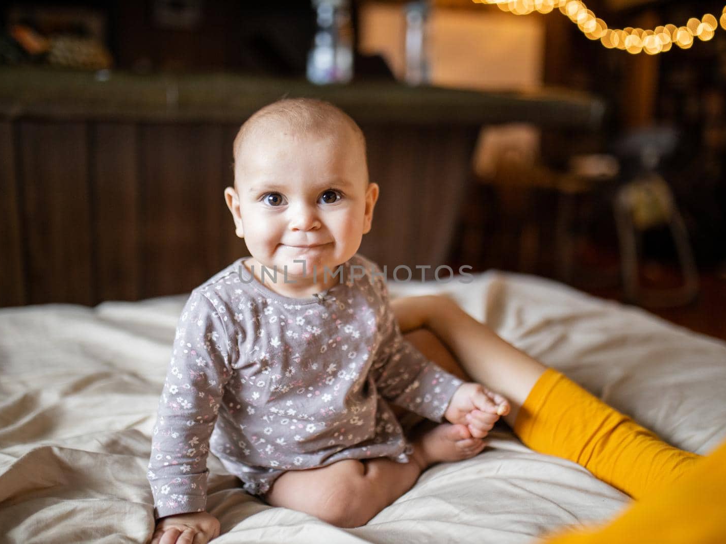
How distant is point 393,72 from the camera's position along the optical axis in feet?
9.11

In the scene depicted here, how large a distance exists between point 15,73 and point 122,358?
1.06 metres

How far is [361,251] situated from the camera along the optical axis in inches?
93.7

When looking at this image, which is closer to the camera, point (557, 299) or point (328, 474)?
point (328, 474)

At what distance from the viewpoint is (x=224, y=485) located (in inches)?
32.8

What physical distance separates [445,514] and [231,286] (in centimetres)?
36

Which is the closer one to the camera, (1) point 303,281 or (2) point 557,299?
(1) point 303,281

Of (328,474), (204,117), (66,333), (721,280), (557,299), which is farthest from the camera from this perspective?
(721,280)

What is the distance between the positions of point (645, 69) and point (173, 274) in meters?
4.67

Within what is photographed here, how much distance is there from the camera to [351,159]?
2.38 ft

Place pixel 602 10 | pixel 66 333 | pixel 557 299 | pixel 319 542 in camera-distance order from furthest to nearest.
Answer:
pixel 602 10 → pixel 557 299 → pixel 66 333 → pixel 319 542

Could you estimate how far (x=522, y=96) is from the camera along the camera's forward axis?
2.33 meters

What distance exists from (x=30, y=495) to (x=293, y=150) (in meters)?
0.49

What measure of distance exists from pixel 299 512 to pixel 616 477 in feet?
1.30

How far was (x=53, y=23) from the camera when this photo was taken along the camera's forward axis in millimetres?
3518

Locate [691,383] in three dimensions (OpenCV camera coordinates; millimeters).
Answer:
(527, 179, 1013)

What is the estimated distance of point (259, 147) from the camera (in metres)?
0.70

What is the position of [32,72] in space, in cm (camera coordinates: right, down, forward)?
(-93, -56, 174)

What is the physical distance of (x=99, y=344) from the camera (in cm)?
116

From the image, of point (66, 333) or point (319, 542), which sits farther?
point (66, 333)

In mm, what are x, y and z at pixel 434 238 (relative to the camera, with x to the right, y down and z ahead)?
(293, -135, 2557)

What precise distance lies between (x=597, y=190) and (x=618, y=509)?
4.07m

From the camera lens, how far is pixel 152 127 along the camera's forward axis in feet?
6.67
